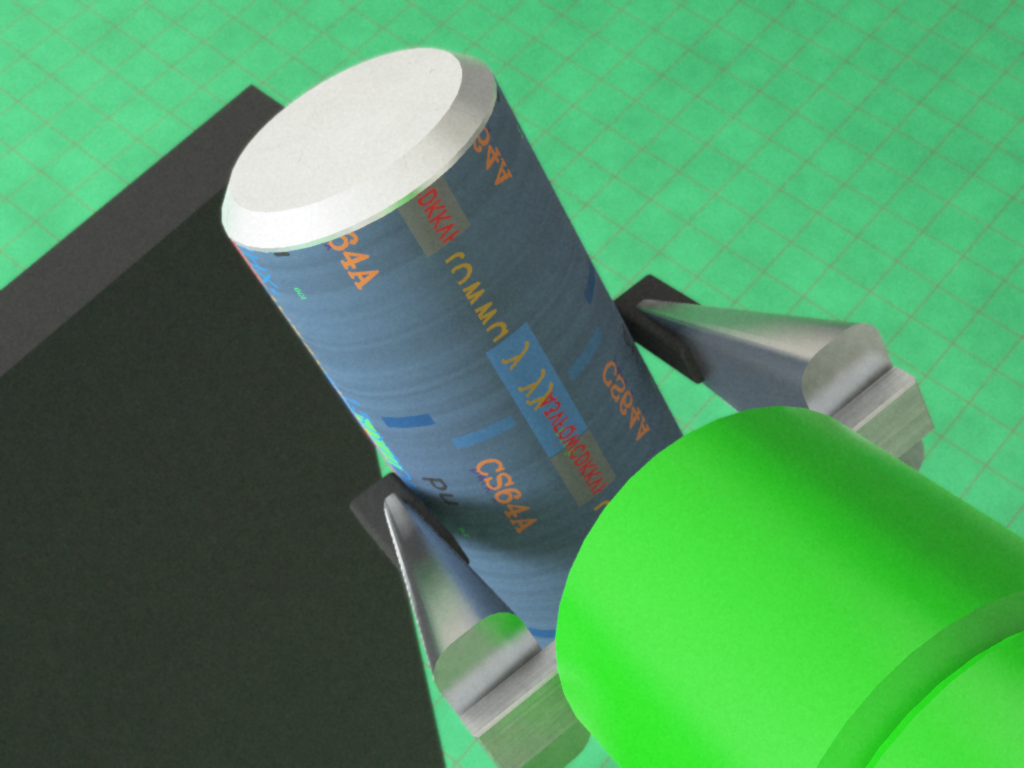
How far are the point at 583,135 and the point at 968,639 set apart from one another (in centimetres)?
138.8

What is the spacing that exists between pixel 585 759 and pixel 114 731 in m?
0.73

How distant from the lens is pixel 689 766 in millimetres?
190

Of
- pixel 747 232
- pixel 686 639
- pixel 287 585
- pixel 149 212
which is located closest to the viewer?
pixel 686 639

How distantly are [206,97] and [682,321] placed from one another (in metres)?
1.37

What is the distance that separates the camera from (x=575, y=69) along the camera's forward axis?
1.58m

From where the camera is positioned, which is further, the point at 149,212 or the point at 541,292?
the point at 149,212

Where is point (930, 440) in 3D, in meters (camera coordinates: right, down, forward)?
(0.374, 0.051, 1.341)

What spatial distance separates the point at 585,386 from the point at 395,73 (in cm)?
6.4

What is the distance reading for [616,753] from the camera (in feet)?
0.70

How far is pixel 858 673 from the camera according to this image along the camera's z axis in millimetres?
173

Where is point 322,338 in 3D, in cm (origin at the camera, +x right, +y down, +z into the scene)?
(-3.2, -0.8, 25.6)

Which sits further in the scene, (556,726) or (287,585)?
(287,585)

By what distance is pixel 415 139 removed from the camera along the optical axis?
9.42 inches

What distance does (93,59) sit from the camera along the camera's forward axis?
1601mm

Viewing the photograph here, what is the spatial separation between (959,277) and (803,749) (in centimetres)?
132.4

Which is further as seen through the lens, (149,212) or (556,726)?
(149,212)

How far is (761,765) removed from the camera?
0.583 feet

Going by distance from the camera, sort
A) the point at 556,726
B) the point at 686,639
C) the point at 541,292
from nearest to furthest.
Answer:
1. the point at 686,639
2. the point at 556,726
3. the point at 541,292

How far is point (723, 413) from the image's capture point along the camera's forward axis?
1360 mm

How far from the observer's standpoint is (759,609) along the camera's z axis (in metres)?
0.19

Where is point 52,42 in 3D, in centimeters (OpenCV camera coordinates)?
(-49.5, -36.8, 161.6)

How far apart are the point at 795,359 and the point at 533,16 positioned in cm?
143.2
